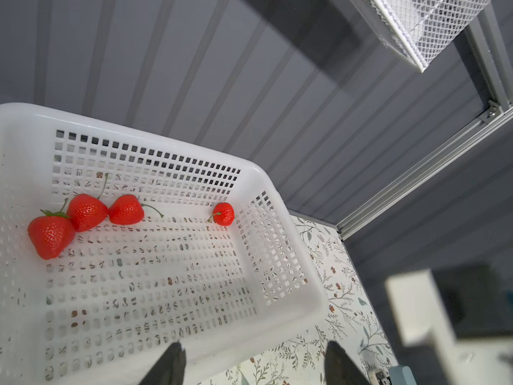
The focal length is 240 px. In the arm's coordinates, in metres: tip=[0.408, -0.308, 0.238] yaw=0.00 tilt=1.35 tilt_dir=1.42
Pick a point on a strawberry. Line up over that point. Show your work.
Strawberry: at (49, 229)
Where the gripper would land: below the image
Offset right in the image ≈ -0.127 m
Offset up in the image ≈ 0.136 m
Image right, in the arm's axes = (cos(yaw), sin(yaw)) = (cos(0.00), sin(0.00)) = (1.000, 0.000)
Image up, in the arm's axes = (-sin(yaw), cos(yaw)) = (0.000, 1.000)
Move = offset right × image right + offset up × image up = -0.127 × (1.000, 0.000) + 0.136 × (0.000, 1.000) = (-0.127, 0.136) m
New position = tip + move = (0.408, -0.308) + (-0.127, 0.136) = (0.281, -0.172) m
Distance to move = √((-0.127)² + 0.136²) = 0.186 m
Lined up to begin with (within 0.02 m)? 0.186 ≥ 0.02, so no
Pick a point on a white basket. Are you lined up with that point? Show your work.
White basket: at (47, 335)
Where the gripper would land: below the image
Offset right in the image ≈ -0.085 m
Offset up in the image ≈ 0.061 m
Image right, in the arm's axes = (cos(yaw), sin(yaw)) = (cos(0.00), sin(0.00)) = (1.000, 0.000)
Image up, in the arm's axes = (-sin(yaw), cos(yaw)) = (0.000, 1.000)
Move = offset right × image right + offset up × image up = -0.085 × (1.000, 0.000) + 0.061 × (0.000, 1.000) = (-0.085, 0.061) m
New position = tip + move = (0.408, -0.308) + (-0.085, 0.061) = (0.323, -0.247) m
Distance to move = √((-0.085)² + 0.061²) = 0.105 m
Lined up (within 0.02 m)? 0.105 ≥ 0.02, so no
